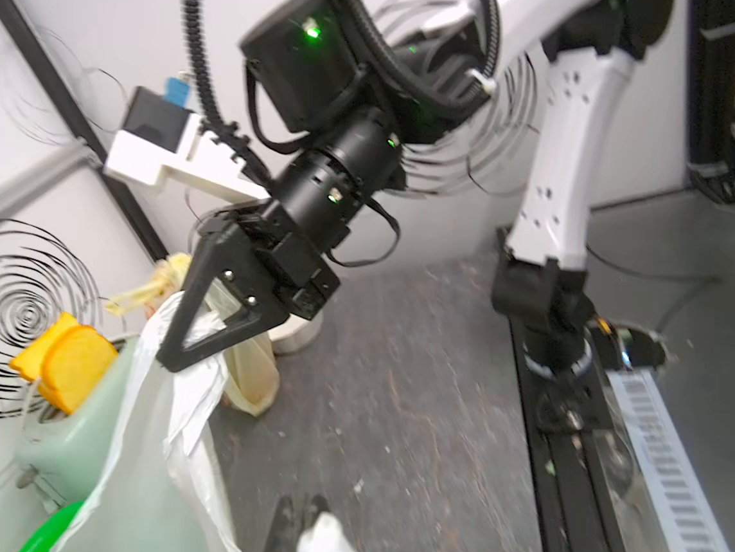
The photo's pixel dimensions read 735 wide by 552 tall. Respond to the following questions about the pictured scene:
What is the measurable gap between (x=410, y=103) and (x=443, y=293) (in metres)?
0.489

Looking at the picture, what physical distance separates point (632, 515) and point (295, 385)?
1.441 ft

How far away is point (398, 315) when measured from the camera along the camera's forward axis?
29.25 inches

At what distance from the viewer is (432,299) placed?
2.448 ft

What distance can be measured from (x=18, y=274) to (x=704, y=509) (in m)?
0.956

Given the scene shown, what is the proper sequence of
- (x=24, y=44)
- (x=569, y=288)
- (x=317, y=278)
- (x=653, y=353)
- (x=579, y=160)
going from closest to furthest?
(x=317, y=278), (x=579, y=160), (x=569, y=288), (x=653, y=353), (x=24, y=44)

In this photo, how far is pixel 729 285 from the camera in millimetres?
594

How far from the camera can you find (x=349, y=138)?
278 millimetres

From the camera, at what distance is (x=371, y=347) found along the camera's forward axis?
2.314ft

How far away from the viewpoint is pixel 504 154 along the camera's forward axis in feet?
2.493

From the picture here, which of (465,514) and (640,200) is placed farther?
(640,200)

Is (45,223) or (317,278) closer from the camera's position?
(317,278)

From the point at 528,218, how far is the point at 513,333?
20.6 cm

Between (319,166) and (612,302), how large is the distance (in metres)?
0.507

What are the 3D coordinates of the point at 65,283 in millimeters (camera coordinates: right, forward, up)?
(-589, 754, -14)

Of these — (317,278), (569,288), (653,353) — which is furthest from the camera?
(653,353)

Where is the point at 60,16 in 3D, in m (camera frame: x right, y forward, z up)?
(-0.568, 0.708, 0.451)

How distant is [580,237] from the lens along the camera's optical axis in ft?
1.588

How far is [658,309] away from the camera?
596 millimetres

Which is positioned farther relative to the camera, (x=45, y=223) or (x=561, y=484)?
(x=45, y=223)

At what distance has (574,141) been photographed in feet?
1.482

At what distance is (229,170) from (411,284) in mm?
579

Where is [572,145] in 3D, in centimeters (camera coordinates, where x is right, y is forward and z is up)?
(19.4, 45.3, 11.9)
